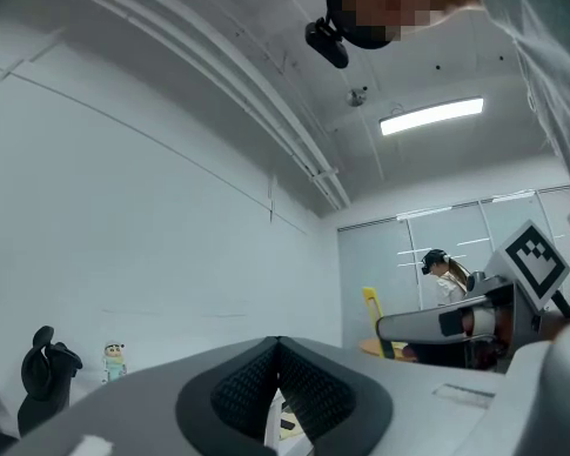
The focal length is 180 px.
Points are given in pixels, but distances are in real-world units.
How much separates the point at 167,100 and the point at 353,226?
2.82m

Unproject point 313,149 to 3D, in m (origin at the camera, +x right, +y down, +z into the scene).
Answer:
(0.315, -0.872, 1.914)

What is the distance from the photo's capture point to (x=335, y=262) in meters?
2.71

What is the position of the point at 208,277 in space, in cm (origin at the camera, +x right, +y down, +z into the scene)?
(-53.0, 34.1, 112.8)

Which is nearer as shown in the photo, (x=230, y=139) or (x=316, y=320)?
(x=230, y=139)

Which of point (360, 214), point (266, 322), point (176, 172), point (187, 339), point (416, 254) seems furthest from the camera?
point (360, 214)

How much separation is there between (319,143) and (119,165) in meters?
2.58

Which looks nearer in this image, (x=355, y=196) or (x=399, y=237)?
(x=399, y=237)

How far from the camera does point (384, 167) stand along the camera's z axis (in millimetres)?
2862

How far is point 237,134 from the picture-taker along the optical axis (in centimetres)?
182.7

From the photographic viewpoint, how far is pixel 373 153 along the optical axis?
9.825 feet

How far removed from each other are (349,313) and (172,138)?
286.2cm

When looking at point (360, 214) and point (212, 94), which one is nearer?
point (212, 94)

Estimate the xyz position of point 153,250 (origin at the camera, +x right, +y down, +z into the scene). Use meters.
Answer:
(-0.761, 0.118, 0.869)

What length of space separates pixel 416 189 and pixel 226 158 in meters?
2.72

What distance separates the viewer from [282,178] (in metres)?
2.42

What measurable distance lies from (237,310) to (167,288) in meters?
0.58

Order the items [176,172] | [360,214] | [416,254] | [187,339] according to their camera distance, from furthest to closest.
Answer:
[360,214]
[416,254]
[176,172]
[187,339]

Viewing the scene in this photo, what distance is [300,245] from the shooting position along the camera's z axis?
2.34 metres

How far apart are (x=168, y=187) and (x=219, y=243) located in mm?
540

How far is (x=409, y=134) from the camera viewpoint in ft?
8.23

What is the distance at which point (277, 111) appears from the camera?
152.6 centimetres

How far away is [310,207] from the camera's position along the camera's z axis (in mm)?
2986
